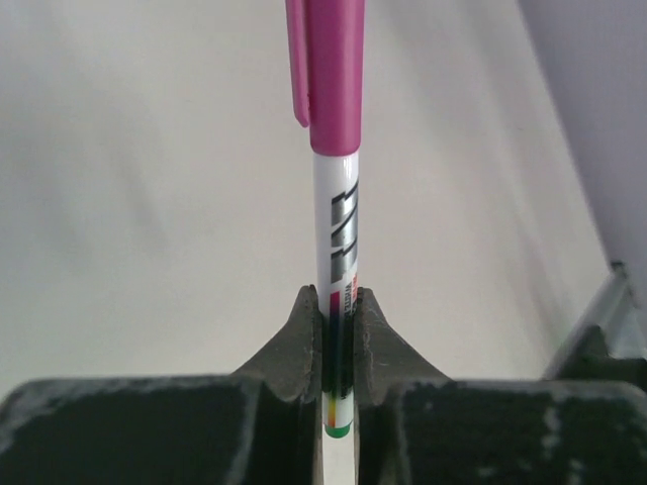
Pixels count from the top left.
> I want to know how far pixel (351, 235) is from the camera. A rough figure will do.
Somewhere near 10 centimeters.
> Please tell me the depth of pixel (576, 191) as seen from the camera. A rough figure will do.
It's roughly 61 centimeters from the lens.
> Quick one: pixel (59, 251) nearer the lens than pixel (637, 350)?
yes
> Would you say pixel (148, 122) lies more than 40 centimeters from where the camera is?
no
> In this image, is pixel (633, 193) over 100 centimeters away from the camera?
no
